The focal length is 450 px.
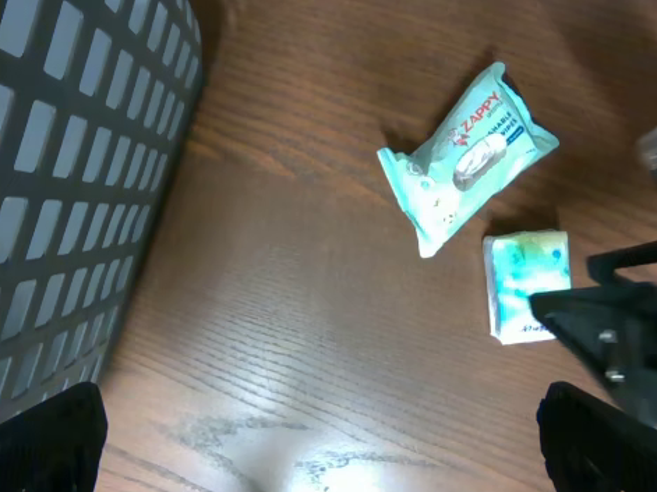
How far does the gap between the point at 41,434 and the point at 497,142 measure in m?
0.293

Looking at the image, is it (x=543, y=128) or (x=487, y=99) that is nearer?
(x=487, y=99)

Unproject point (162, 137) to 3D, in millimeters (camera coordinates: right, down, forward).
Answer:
(-109, -72, 296)

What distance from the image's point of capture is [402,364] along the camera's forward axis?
346 millimetres

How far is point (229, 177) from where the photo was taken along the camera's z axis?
349mm

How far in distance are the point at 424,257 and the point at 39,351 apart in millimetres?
247

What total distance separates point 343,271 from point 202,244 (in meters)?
0.111

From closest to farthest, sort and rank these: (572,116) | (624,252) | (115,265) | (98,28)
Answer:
(98,28) → (624,252) → (115,265) → (572,116)

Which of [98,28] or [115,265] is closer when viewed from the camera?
[98,28]

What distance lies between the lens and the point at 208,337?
35.3 centimetres

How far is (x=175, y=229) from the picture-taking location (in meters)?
0.352

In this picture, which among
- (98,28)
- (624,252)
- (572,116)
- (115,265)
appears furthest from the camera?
(572,116)

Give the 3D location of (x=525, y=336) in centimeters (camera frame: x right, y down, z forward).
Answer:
(13.6, 6.3, 31.4)

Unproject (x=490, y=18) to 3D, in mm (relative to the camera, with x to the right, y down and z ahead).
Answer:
(119, -168, 336)

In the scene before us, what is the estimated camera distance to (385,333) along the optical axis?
13.62 inches

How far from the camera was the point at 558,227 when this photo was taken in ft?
1.106

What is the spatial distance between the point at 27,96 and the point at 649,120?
384 mm

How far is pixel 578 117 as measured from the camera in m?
0.334

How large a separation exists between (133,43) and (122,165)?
6.7 cm

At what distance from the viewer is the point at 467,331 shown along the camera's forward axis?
343 millimetres

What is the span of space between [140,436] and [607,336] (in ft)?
1.104

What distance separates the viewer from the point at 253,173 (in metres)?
0.348

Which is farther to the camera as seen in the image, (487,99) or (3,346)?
(487,99)
